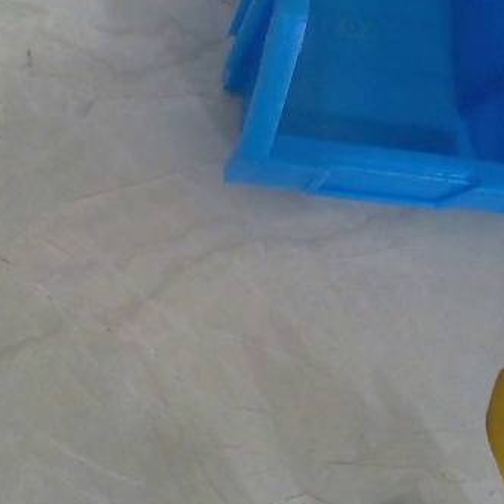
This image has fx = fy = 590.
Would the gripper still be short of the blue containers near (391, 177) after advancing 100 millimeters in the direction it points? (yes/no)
yes
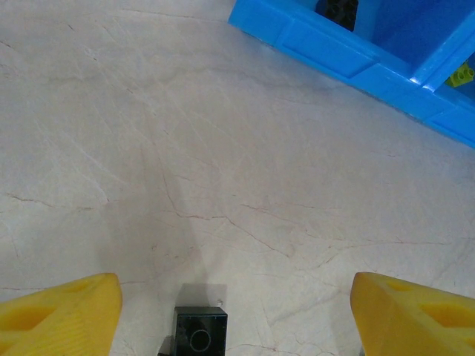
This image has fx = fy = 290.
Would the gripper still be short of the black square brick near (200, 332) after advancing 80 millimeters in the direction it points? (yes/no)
no
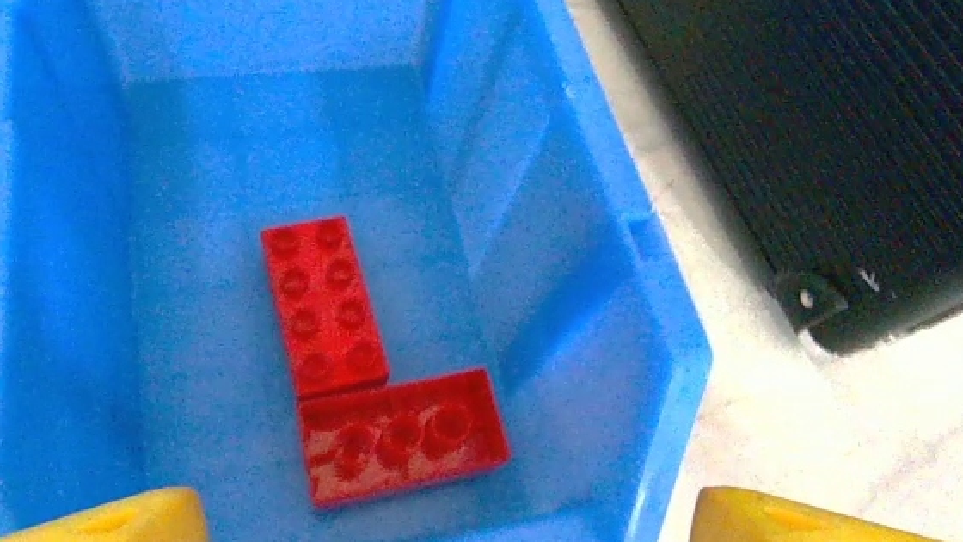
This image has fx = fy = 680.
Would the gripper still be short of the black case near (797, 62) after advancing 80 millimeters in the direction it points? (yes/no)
yes
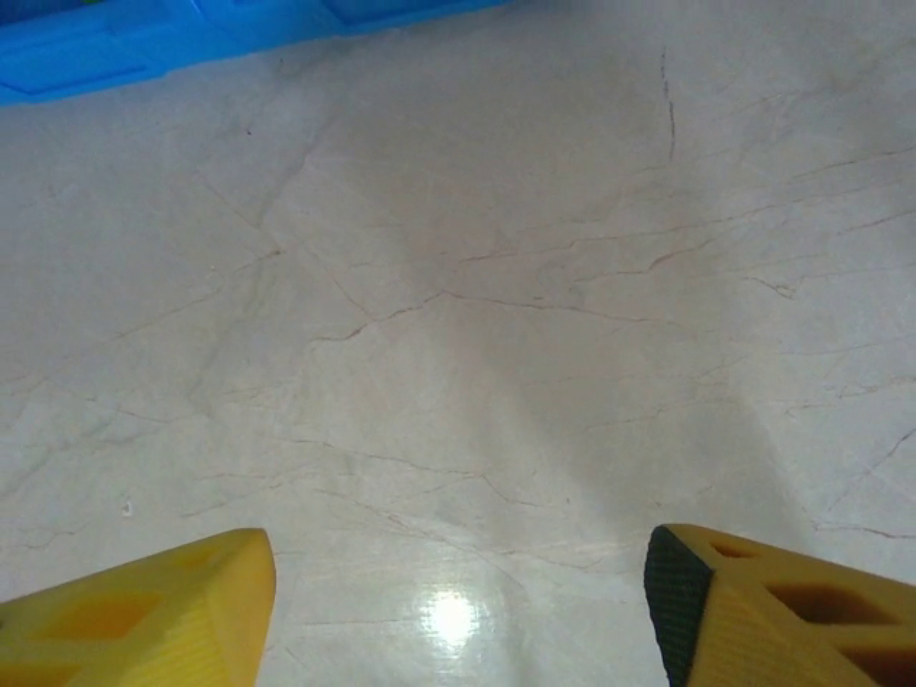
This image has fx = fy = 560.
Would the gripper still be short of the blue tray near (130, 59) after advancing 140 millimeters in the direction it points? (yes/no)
yes
